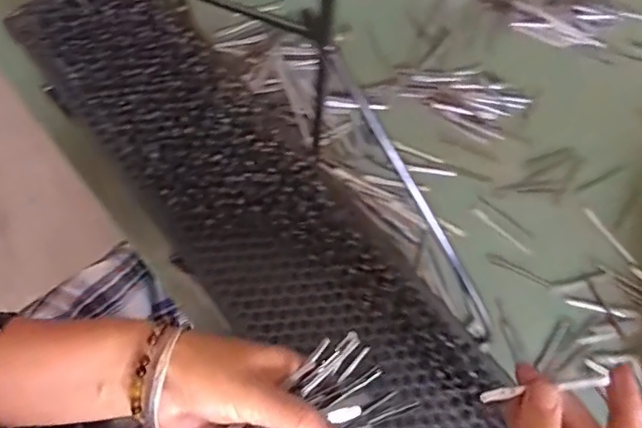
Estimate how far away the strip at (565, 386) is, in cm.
28.5
